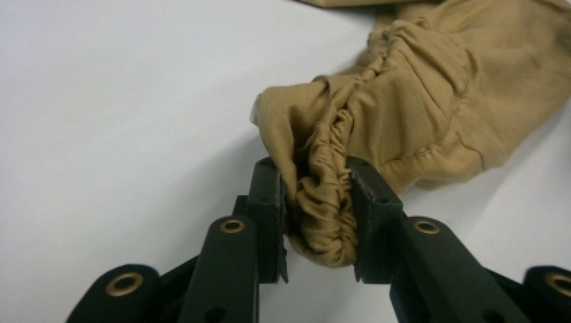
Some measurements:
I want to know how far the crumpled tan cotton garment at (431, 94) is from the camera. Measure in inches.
4.0 inches, roughly.
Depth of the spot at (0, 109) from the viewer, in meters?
Approximately 0.161 meters.
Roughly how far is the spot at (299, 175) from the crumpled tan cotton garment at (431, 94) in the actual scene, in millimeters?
About 55 millimeters.
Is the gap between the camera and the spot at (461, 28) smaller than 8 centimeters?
no
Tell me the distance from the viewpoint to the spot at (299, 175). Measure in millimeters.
It's roughly 100 millimeters from the lens.
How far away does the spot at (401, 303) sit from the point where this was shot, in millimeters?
The camera is 67 millimeters from the spot at (401, 303).
